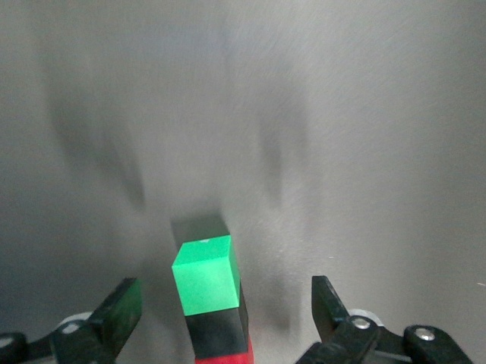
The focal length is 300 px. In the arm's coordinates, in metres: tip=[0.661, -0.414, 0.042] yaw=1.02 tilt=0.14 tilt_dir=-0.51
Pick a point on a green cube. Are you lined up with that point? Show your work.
Green cube: pixel (203, 274)
Where the gripper would land: (226, 296)
Offset right in the picture: about -0.013 m
Offset up in the picture: about 0.015 m
Picture right, in the arm's axes = (cos(yaw), sin(yaw)) = (cos(1.02), sin(1.02)) = (0.523, 0.852)
Picture up, in the arm's axes = (-sin(yaw), cos(yaw)) = (-0.852, 0.523)
Move = offset right * picture right + offset up * picture up = -0.013 * (0.523, 0.852) + 0.015 * (-0.852, 0.523) = (-0.020, -0.003) m
Goal = tip + move = (0.661, -0.414) + (-0.020, -0.003) = (0.641, -0.417) m
Length of the move = sqrt((-0.020)^2 + (-0.003)^2) = 0.02022 m
Lined up (within 0.02 m)? 0.02022 >= 0.02, so no
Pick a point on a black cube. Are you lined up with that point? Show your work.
Black cube: pixel (220, 334)
Where the gripper would land: (226, 296)
Offset right in the picture: about -0.005 m
Offset up in the picture: about -0.023 m
Picture right, in the arm's axes = (cos(yaw), sin(yaw)) = (cos(1.02), sin(1.02)) = (0.523, 0.852)
Picture up, in the arm's axes = (-sin(yaw), cos(yaw)) = (-0.852, 0.523)
Move = offset right * picture right + offset up * picture up = -0.005 * (0.523, 0.852) + (-0.023) * (-0.852, 0.523) = (0.017, -0.016) m
Goal = tip + move = (0.661, -0.414) + (0.017, -0.016) = (0.678, -0.430) m
Length of the move = sqrt(0.017^2 + (-0.016)^2) = 0.023 m
Lined up (within 0.02 m)? 0.023 >= 0.02, so no
